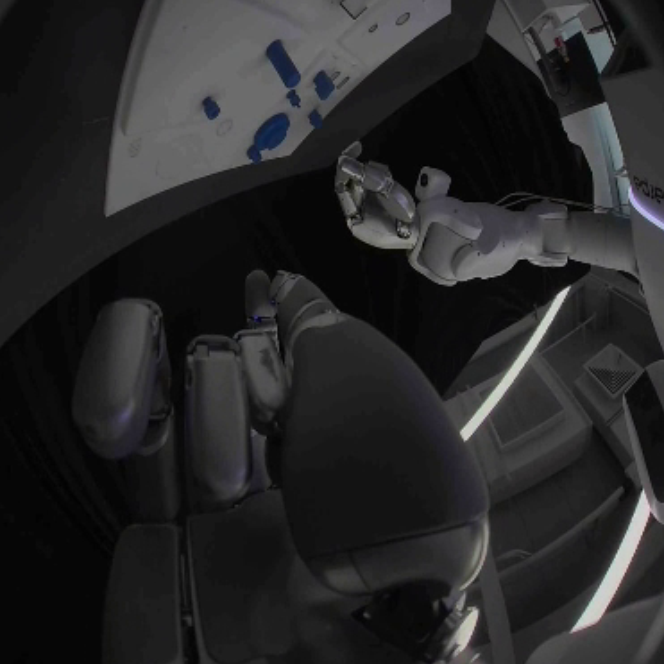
Less than 0.4 m between the lens and pixel x=131, y=185? True or false?
Answer:
true
Judge whether pixel x=219, y=178 lies more than 0.2 m away from the camera. True or false?
Answer:
true
Is pixel x=135, y=163 more in the foreground than pixel x=204, y=131? True or false?
Answer:
true
how far past pixel x=348, y=99 is pixel x=408, y=93, depth-wise
Roughly is fine. Reply in plain English.
Answer:
The front-to-back separation from pixel x=348, y=99 back to pixel x=408, y=93 is 0.14 m.
the depth at pixel x=405, y=92? Roughly is fine. Reply in plain English.
Answer:
The z-distance from the camera to pixel x=405, y=92 is 0.50 m.
What is the true 3D distance from pixel x=408, y=93 to pixel x=219, y=178? Roughly is fine. Reply in plain English.
Answer:
The estimated distance from pixel x=219, y=178 to pixel x=408, y=93 is 0.54 m.
